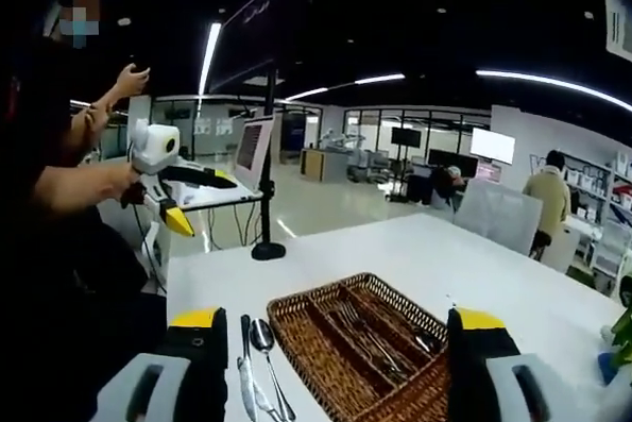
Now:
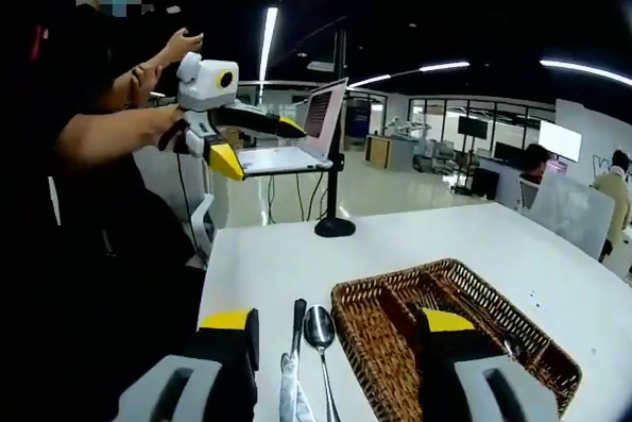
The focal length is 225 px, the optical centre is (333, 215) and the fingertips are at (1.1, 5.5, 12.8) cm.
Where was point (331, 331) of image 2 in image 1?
[271, 337]
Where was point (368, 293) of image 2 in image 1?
[297, 306]
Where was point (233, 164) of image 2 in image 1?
[183, 223]
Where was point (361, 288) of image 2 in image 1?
[290, 303]
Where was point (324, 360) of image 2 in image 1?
[269, 360]
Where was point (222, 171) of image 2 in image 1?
[175, 230]
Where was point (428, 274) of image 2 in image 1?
[346, 287]
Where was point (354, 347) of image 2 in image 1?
[288, 347]
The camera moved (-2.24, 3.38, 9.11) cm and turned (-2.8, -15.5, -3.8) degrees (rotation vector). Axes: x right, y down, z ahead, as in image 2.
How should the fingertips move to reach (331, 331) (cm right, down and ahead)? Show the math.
In image 1: (271, 337)
Lens distortion: too large to triangulate
Depth by eye ~ 27.2 cm
Right of the camera ~ -0.2 cm
Down from the camera ~ 15.5 cm
From the fingertips = (right, down, depth) - fingertips = (-0.2, 15.5, 27.2) - (1.1, 5.5, 12.8) = (-1.3, 10.0, 14.4) cm
Would closing now pinch that exact spot? no
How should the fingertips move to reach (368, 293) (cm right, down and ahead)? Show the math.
In image 1: (297, 306)
Lens distortion: too large to triangulate
Depth by eye ~ 33.6 cm
Right of the camera ~ 5.5 cm
Down from the camera ~ 12.4 cm
From the fingertips = (right, down, depth) - fingertips = (5.5, 12.4, 33.6) - (1.1, 5.5, 12.8) = (4.4, 6.9, 20.8) cm
Would closing now pinch that exact spot? no
